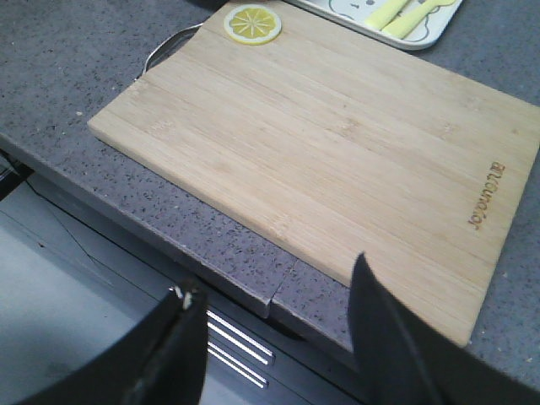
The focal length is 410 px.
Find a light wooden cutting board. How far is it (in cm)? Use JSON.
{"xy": [343, 147], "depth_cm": 34.6}
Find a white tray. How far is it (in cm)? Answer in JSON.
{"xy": [355, 16], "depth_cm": 45.7}
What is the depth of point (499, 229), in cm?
31.1
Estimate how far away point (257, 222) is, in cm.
30.9
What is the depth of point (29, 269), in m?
1.140
